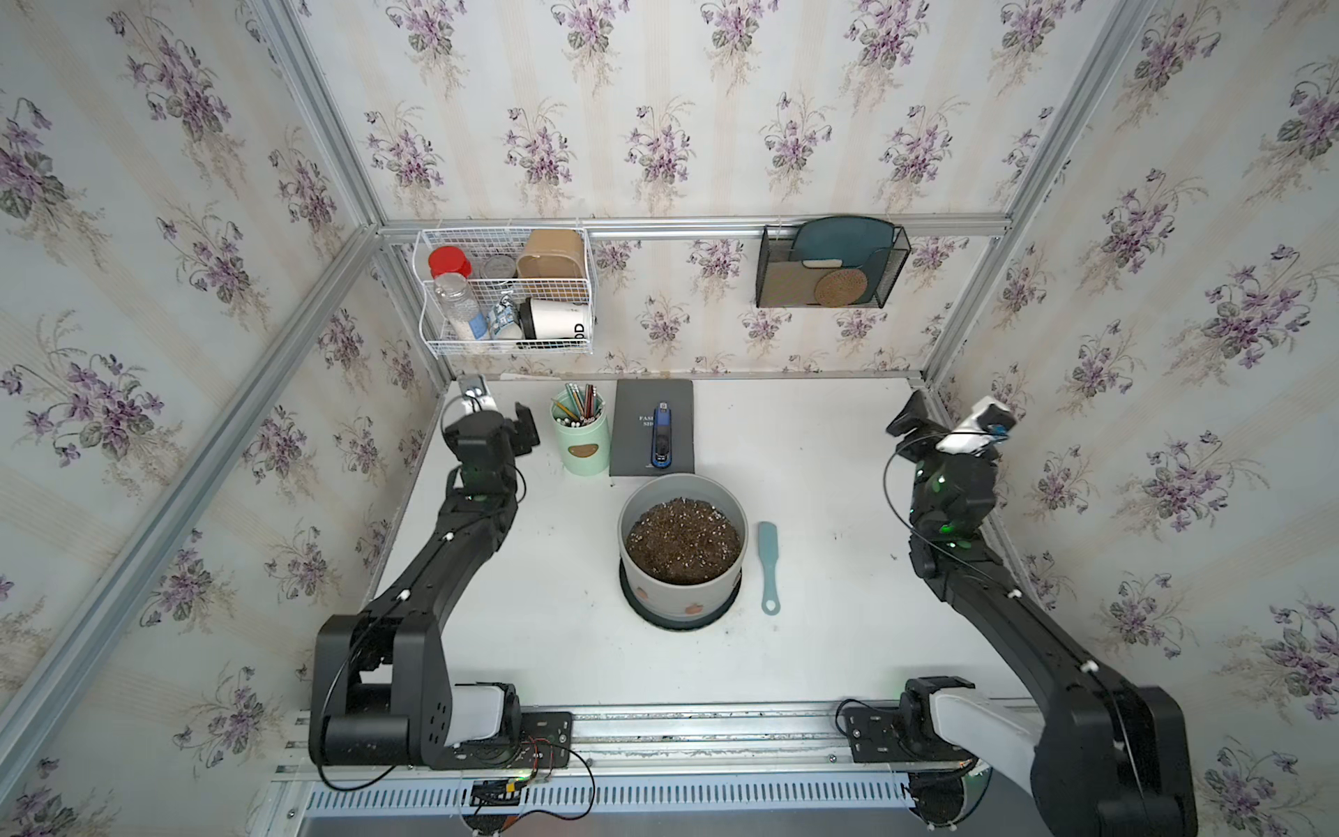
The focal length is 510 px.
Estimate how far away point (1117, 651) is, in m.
0.784
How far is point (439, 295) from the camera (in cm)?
85.4
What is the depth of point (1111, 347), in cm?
80.9
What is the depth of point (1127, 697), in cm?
43.6
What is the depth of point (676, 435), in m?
1.069
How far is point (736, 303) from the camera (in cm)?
112.9
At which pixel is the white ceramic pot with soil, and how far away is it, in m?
(682, 537), 0.853 m
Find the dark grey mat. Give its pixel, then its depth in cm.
(634, 400), 112.3 cm
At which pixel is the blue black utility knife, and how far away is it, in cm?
(662, 416), 105.8 cm
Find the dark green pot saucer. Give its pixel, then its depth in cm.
(677, 624), 83.4 cm
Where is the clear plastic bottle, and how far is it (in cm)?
(459, 308), 92.6 cm
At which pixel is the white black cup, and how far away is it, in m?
(539, 319), 0.944 m
